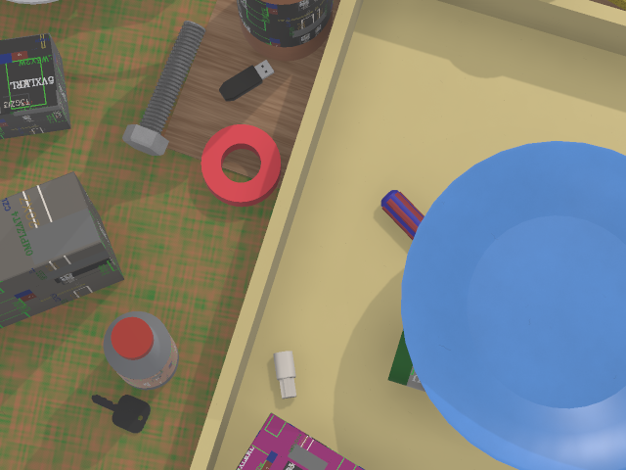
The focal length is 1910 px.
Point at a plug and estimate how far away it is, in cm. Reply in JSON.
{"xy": [245, 81], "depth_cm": 153.5}
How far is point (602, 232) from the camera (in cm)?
146.1
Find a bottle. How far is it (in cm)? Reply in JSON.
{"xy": [141, 350], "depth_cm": 138.2}
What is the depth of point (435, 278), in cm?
142.5
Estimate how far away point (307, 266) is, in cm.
151.4
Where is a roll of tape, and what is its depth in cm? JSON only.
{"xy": [230, 144], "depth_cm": 151.7}
